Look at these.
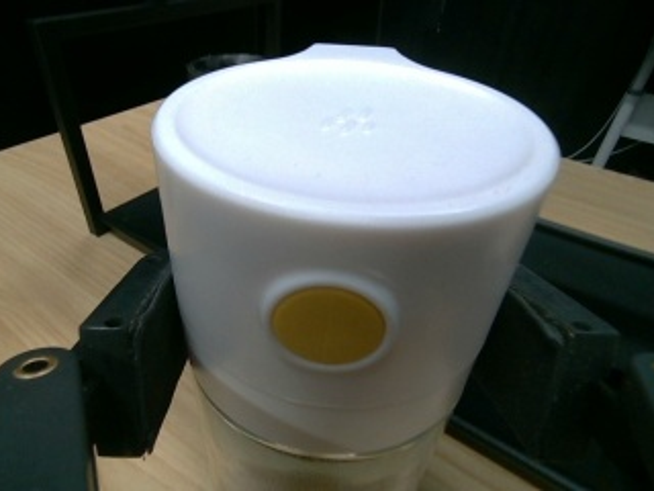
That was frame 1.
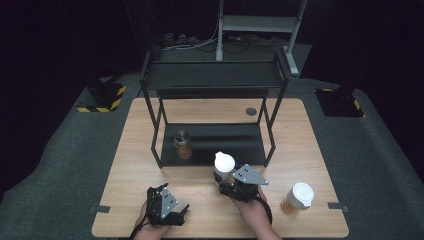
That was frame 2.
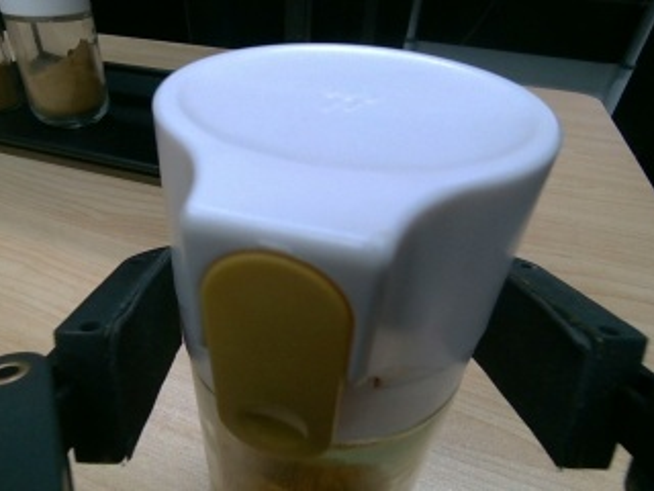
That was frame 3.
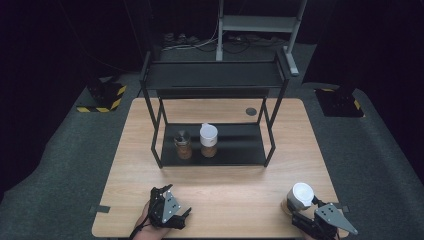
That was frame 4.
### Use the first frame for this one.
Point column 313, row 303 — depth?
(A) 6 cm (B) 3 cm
(A)

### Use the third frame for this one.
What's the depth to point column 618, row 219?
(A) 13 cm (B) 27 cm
(B)

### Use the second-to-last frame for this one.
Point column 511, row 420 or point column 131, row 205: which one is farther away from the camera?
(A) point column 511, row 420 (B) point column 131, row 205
(B)

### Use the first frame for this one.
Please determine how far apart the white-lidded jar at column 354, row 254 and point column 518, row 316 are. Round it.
4 cm.

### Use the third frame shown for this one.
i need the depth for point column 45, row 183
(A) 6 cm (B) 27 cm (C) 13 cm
(B)

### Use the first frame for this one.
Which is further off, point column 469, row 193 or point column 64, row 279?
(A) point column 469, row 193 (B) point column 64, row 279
(B)

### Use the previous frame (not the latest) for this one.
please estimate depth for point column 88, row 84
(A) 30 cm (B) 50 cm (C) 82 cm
(A)

